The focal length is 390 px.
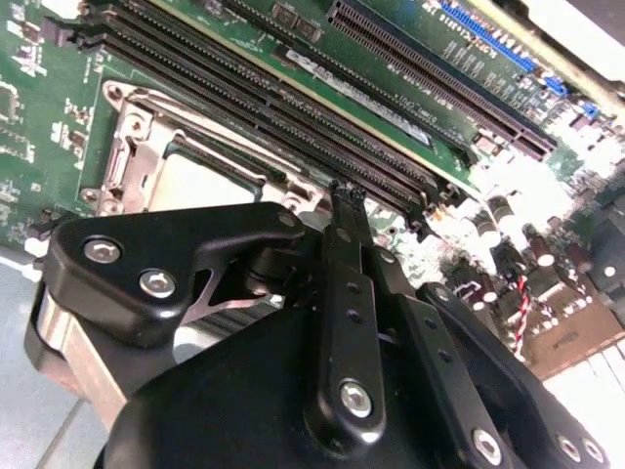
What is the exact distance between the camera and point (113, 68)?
143mm

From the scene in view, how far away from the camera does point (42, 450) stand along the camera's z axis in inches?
6.31

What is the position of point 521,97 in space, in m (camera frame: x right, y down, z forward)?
(0.073, -0.047, 0.133)

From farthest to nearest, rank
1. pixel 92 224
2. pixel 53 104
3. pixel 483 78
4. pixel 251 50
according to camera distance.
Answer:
pixel 53 104
pixel 483 78
pixel 251 50
pixel 92 224

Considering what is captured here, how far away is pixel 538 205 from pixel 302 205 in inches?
3.82

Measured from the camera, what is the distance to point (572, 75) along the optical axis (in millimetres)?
63

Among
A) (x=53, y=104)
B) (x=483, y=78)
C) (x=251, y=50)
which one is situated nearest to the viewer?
(x=251, y=50)

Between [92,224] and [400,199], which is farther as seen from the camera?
[400,199]

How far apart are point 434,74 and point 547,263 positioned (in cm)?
9.4

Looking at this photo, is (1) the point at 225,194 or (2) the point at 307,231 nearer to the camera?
(2) the point at 307,231

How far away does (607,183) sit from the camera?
0.486 feet

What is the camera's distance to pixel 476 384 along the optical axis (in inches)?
3.88

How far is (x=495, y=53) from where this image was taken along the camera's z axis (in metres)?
0.13

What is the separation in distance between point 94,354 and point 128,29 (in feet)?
0.37

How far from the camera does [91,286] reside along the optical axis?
6.6cm

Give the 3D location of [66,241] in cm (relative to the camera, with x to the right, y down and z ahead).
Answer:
(-4.5, 0.2, 7.0)

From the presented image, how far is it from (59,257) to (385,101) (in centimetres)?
10.8

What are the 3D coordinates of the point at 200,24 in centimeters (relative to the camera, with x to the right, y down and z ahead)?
(-2.9, -5.4, 10.0)

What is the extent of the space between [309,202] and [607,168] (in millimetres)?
115

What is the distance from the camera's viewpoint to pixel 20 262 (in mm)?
207

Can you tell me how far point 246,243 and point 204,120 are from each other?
0.07 m

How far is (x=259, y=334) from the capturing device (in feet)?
0.25

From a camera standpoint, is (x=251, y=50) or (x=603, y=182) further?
(x=603, y=182)
